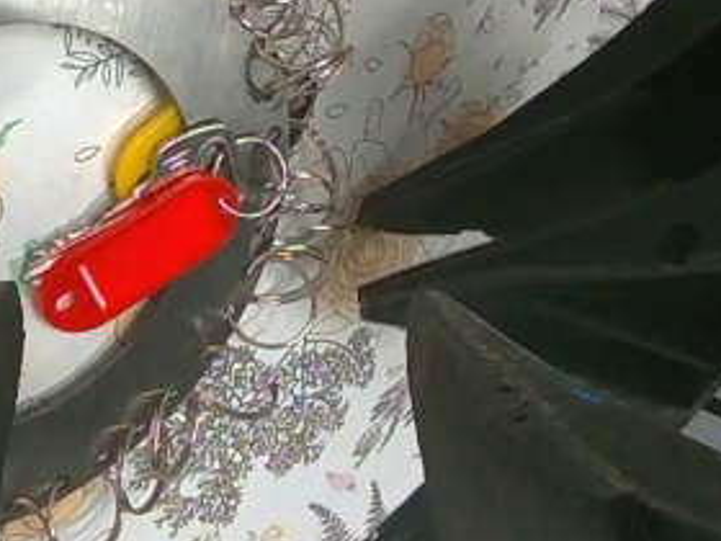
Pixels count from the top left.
Q: Need depth of the red-headed key @ 137,251 from the camera. Answer in inches.
A: 8.3 inches
Q: 3.8 inches — is the spot at 127,248 closer than that to the camera? Yes or no?
A: No
Q: Report the depth value at the spot at 719,501. Answer in inches.
A: 3.1 inches
Q: Taking depth into account, what's the distance between the spot at 235,356 and the red-headed key @ 137,251 (inches)?
A: 2.2 inches
Q: Work out how far the spot at 521,137 is from the camera's viewpoint. Answer in inches.
A: 9.2 inches
Q: Estimate how far from the lens the spot at 235,356 is. Answer in inches.
A: 10.2 inches
